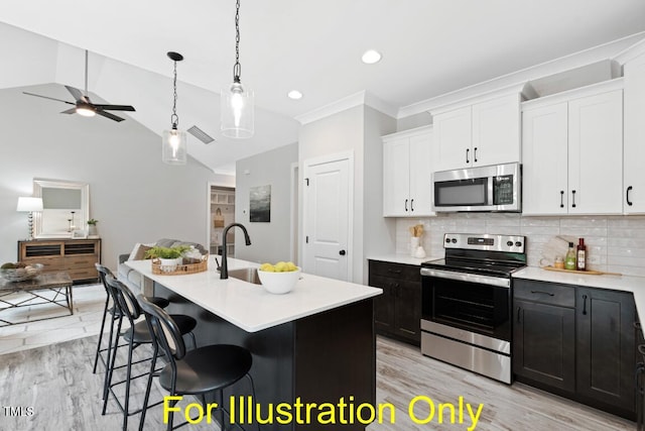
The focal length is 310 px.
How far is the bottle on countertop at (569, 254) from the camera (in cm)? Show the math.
Endpoints: (570, 241), (570, 270)
Actual span ≈ 23.9 cm
Span in the image = 270 - 241 = 29 px
Depth = focal length × actual span / span in the image = 310 × 23.9 / 29 = 255.5 cm
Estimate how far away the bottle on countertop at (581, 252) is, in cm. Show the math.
Endpoints: (581, 237), (581, 270)
Actual span ≈ 26.9 cm
Span in the image = 270 - 237 = 33 px
Depth = focal length × actual span / span in the image = 310 × 26.9 / 33 = 252.7 cm
